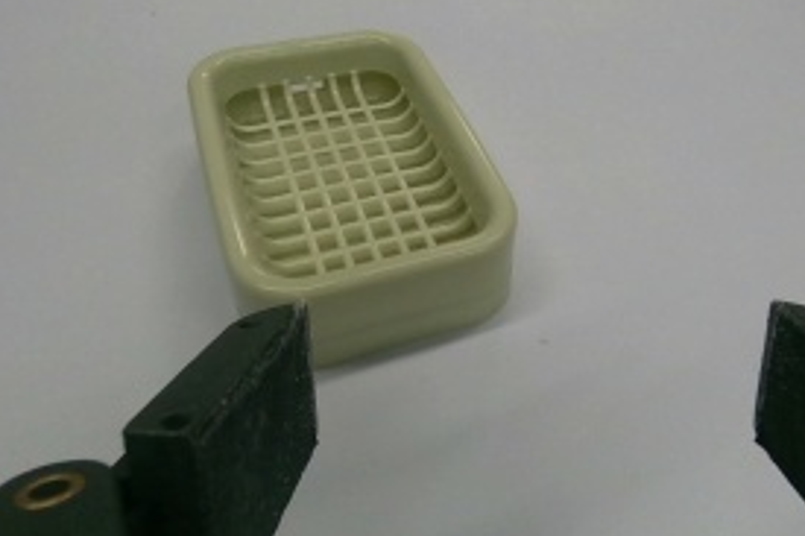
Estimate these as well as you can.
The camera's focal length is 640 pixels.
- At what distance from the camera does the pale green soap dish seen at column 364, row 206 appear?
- Somewhere near 0.209 m.
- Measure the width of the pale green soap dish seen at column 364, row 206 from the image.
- I'd put it at 0.084 m.
